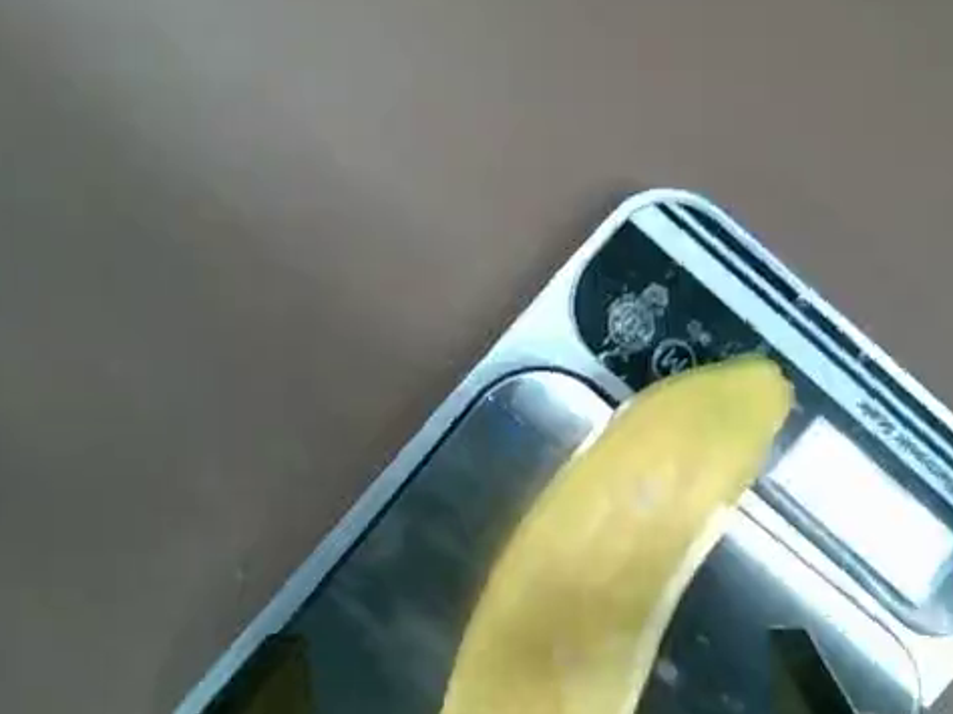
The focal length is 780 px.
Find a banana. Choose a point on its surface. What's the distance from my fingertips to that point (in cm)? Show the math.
Where the fingertips would meet: pixel (545, 636), depth ≈ 15.6 cm
Banana: pixel (588, 582), depth ≈ 15.8 cm
Forward = object depth - fingertip depth = 15.8 - 15.6 = 0.2 cm
Right of the fingertips ≈ 0.9 cm
Down from the fingertips ≈ -1.0 cm
Straight-line distance = sqrt(forward^2 + right^2 + down^2) = sqrt(0.2^2 + 0.9^2 + (-1.0)^2) = 1.4 cm
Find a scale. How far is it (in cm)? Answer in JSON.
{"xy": [887, 536], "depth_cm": 20.0}
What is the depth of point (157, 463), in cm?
20.6
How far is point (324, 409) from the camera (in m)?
0.210
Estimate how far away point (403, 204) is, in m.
0.214
